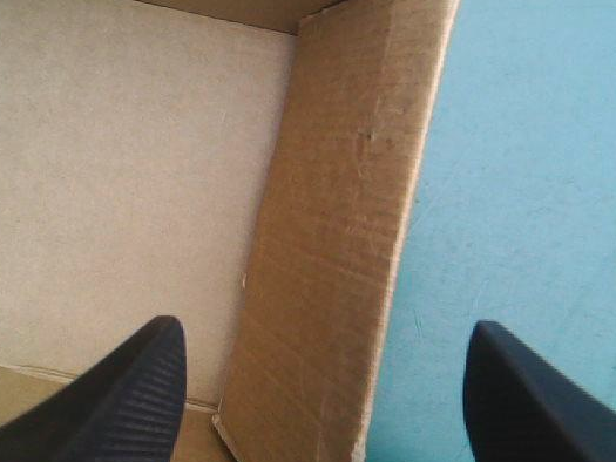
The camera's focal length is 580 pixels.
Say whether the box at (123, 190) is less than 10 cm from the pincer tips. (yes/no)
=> no
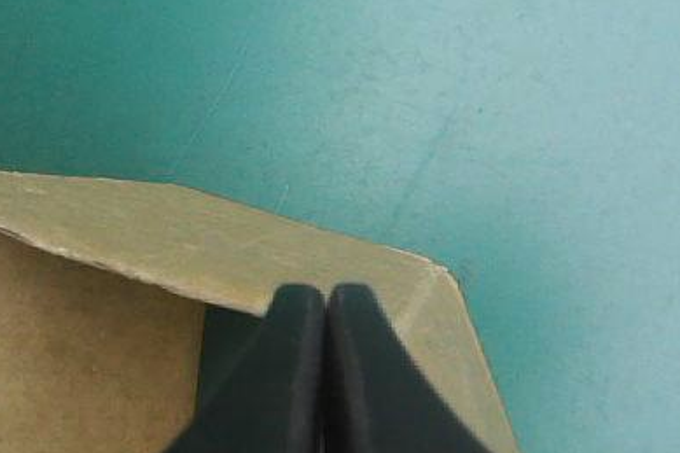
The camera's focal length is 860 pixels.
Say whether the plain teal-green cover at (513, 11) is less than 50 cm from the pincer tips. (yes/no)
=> yes
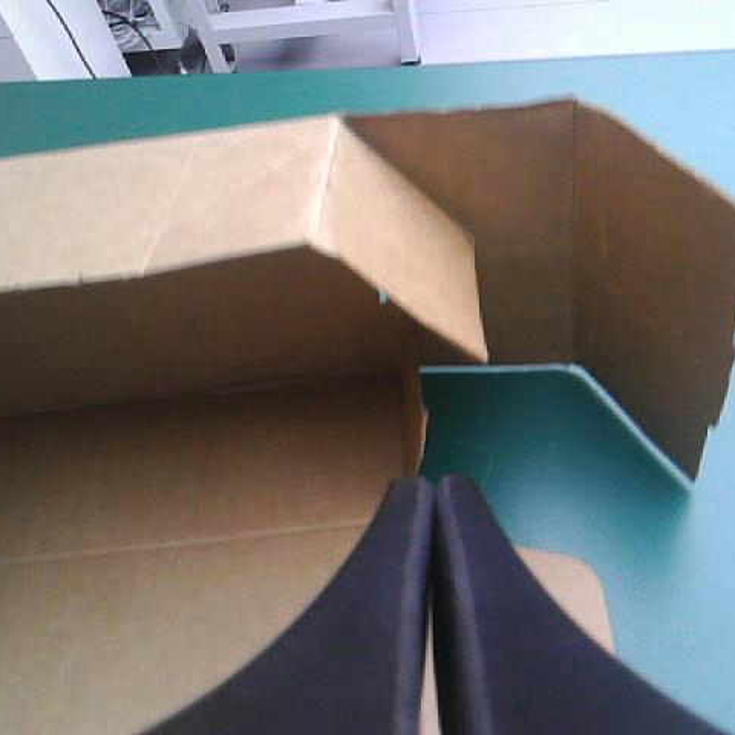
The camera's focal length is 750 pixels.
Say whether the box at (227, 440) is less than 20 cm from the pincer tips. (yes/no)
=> no
